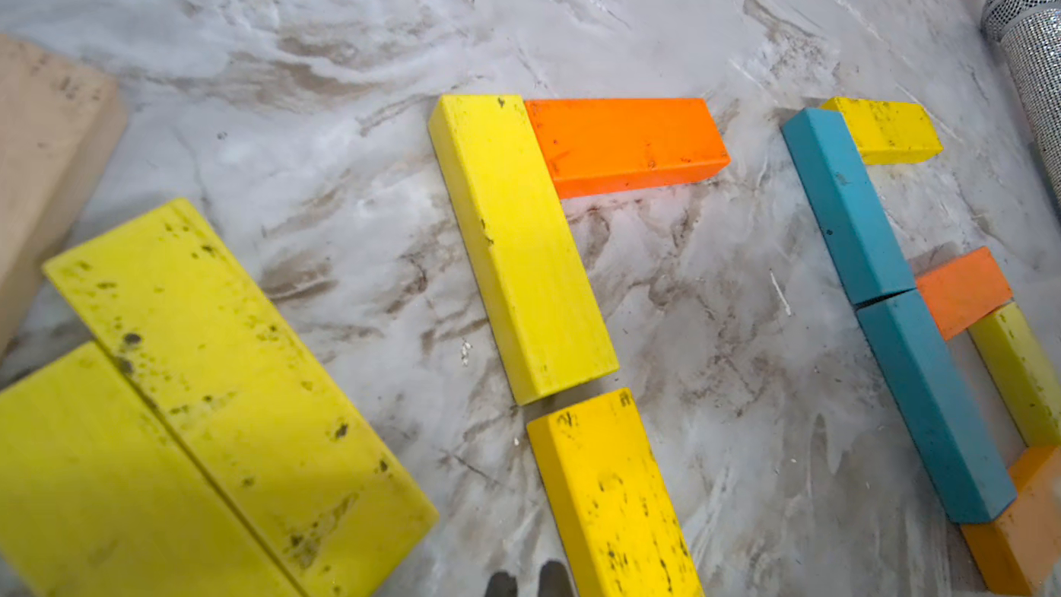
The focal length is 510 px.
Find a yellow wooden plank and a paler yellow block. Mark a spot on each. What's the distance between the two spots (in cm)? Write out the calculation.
Yellow wooden plank: pixel (545, 319), depth ≈ 14.2 cm
Paler yellow block: pixel (155, 284), depth ≈ 10.8 cm
Offset across the image ≈ 8.5 cm
Depth offset = 14.2 - 10.8 = 3.4 cm
Straight-line distance = sqrt(offset across the image^2 + depth offset^2) = sqrt(8.5^2 + 3.4^2) = 9.2 cm
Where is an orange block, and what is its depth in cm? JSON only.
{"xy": [617, 145], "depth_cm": 17.8}
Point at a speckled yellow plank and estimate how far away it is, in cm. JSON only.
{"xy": [64, 465], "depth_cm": 9.3}
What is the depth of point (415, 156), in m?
0.158
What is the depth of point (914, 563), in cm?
19.7
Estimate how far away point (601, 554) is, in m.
0.128
